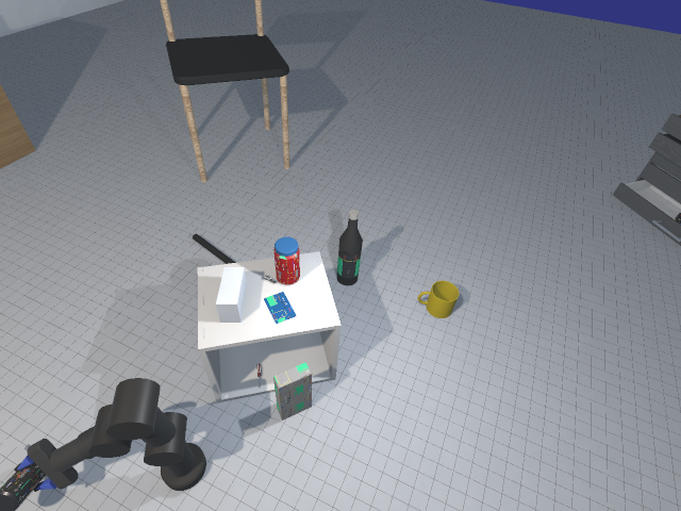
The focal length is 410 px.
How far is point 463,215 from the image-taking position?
1.754 m

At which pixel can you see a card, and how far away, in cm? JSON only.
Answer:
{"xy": [280, 308], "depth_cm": 101.8}

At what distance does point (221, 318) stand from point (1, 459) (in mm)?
642

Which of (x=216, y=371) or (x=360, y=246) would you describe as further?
(x=360, y=246)

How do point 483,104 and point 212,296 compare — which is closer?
point 212,296

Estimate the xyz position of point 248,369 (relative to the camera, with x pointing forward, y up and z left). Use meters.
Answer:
(1.180, -0.330, 0.265)

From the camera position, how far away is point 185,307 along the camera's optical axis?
133.9 cm

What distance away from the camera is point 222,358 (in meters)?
1.201

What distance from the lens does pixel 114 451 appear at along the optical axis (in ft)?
2.796

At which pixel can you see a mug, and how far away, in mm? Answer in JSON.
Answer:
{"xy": [444, 293], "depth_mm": 1400}

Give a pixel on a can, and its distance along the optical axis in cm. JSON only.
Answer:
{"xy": [19, 487], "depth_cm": 84.9}

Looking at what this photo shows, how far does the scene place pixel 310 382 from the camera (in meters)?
1.024

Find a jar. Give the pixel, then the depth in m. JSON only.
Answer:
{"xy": [286, 261], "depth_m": 1.003}

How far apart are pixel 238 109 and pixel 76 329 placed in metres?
1.512

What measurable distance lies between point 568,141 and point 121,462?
247.7cm

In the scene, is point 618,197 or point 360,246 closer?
point 360,246

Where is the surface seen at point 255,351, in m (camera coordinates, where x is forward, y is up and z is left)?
(1.222, -0.287, 0.252)

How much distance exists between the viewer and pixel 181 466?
0.921 m

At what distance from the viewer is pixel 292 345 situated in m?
1.245

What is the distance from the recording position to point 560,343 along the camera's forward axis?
4.333 ft

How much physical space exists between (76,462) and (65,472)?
1.97 inches
